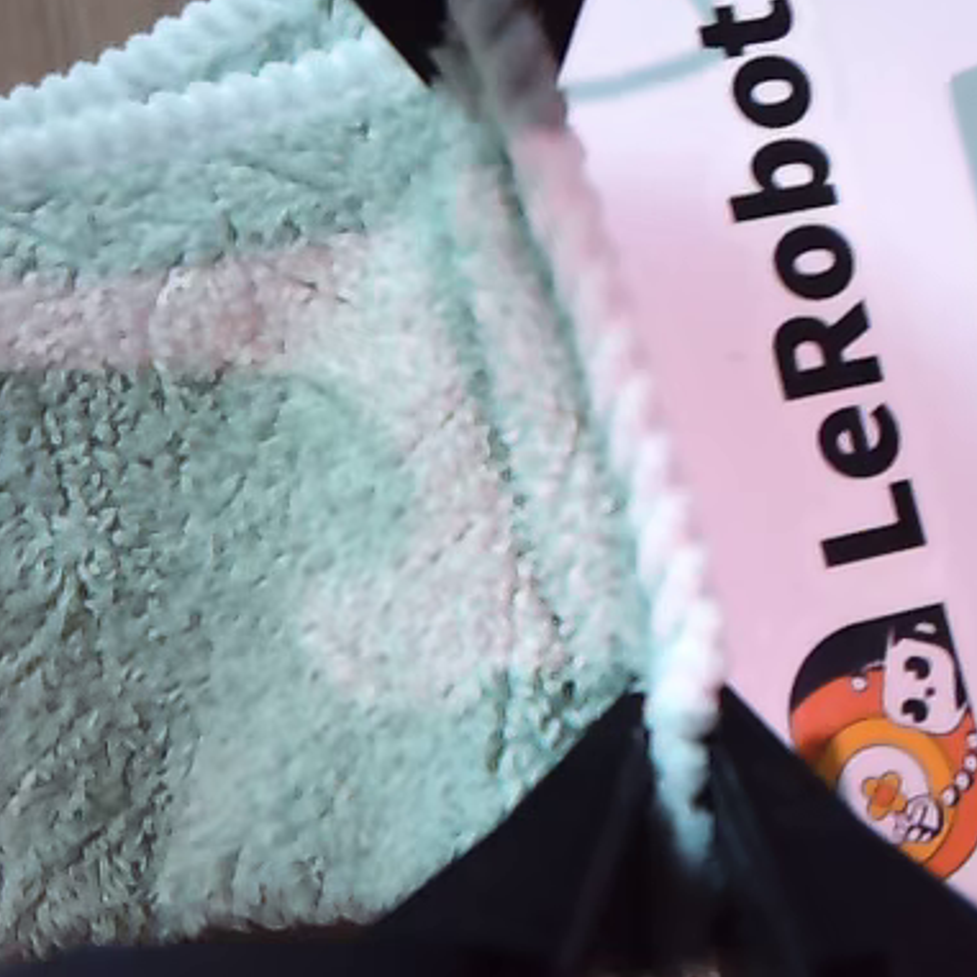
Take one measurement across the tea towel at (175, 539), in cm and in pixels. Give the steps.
Physical size ≈ 14.2 cm
Edge pixels: (88, 62), (246, 925)
Size in the image = √((246 − 88)² + (925 − 62)²) = 877 px
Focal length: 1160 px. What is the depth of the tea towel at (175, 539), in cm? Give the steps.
Depth = focal length × physical size ÷ size in the image = 1160 × 14.2 ÷ 877 = 18.8 cm
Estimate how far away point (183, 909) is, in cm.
17.8
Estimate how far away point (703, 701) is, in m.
0.113
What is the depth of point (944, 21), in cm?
23.4
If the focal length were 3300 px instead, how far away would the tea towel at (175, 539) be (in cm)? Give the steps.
Depth = focal length × physical size ÷ size in the image = 3300 × 14.2 ÷ 877 = 53.4 cm
